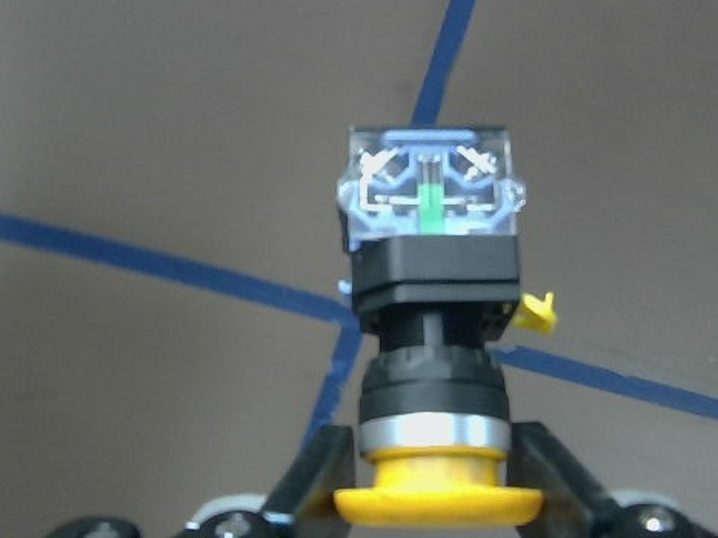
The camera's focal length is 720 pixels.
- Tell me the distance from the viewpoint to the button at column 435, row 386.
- 12.8cm
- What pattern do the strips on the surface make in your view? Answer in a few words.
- Straight lines that cross
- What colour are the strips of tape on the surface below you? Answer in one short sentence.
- The strips of tape are blue.
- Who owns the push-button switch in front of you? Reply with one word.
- Unknown
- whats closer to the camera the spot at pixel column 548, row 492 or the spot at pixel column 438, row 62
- the spot at pixel column 548, row 492
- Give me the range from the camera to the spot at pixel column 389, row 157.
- 14.5cm
